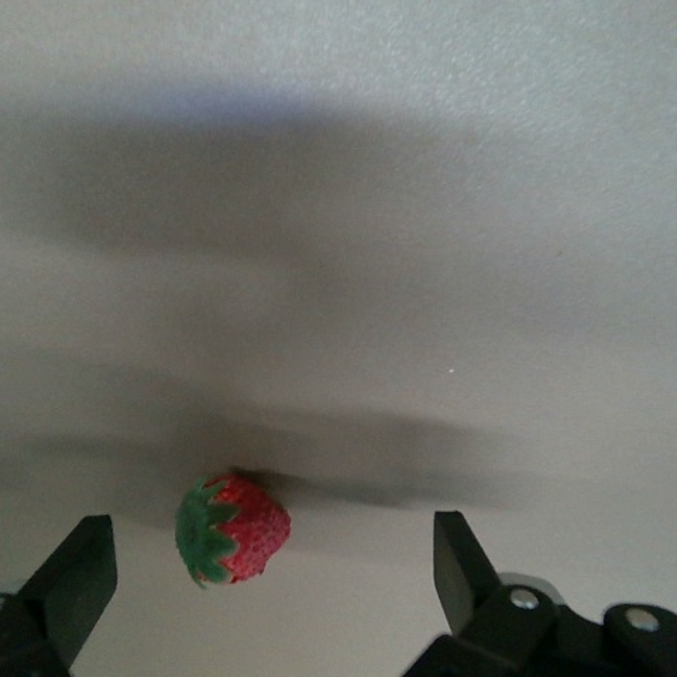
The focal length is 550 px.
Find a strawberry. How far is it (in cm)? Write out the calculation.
Position in the image: (232, 528)
Opposite edges: (188, 569), (264, 492)
Apparent size = √((264 − 188)² + (569 − 492)²) = 108 px
True size ≈ 3.0 cm
Distance = focal length × true size / apparent size = 550 × 3.0 / 108 = 15.3 cm
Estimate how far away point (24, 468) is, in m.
0.170
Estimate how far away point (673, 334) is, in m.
0.150
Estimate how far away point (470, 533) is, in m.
0.142
